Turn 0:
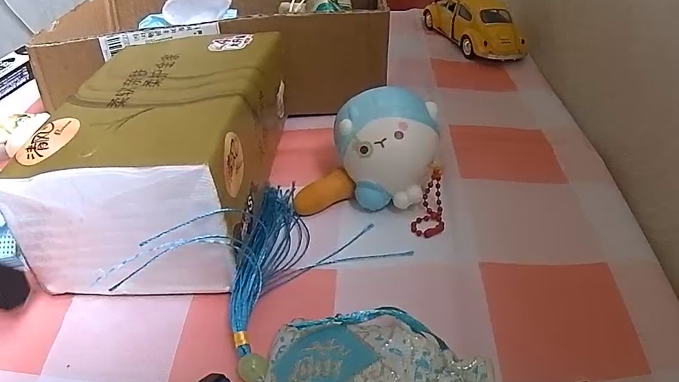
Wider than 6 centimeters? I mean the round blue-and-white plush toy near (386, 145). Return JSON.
{"value": false}
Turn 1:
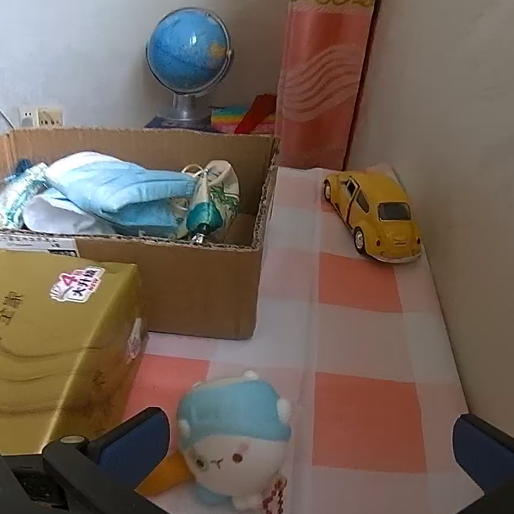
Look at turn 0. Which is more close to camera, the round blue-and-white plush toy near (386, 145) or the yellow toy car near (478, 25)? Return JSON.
{"value": "round blue-and-white plush toy"}
